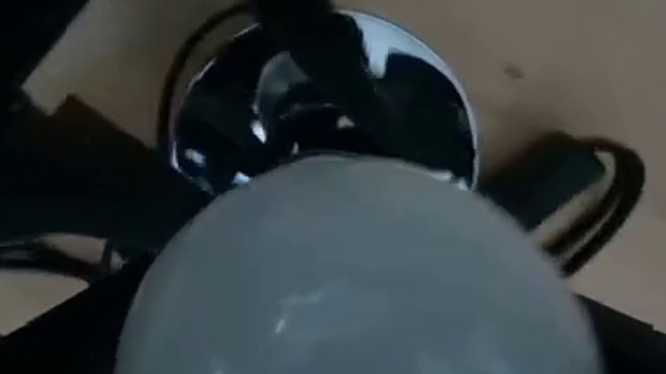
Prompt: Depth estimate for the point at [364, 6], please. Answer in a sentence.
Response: The point at [364, 6] has a depth from the camera of 0.177 meters.

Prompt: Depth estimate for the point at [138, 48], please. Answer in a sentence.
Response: The point at [138, 48] has a depth from the camera of 0.178 meters.

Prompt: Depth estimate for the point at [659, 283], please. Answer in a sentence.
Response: The point at [659, 283] has a depth from the camera of 0.211 meters.

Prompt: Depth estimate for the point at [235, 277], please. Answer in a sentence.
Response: The point at [235, 277] has a depth from the camera of 0.063 meters.

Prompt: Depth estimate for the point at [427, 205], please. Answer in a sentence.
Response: The point at [427, 205] has a depth from the camera of 0.068 meters.

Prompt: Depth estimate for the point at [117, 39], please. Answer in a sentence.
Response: The point at [117, 39] has a depth from the camera of 0.177 meters.

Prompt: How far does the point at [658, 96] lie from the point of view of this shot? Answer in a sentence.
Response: The camera's distance to the point at [658, 96] comes out to 0.188 meters.

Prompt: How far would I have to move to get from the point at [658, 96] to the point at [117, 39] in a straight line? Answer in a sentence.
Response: The point at [658, 96] and the point at [117, 39] are 0.172 meters apart.

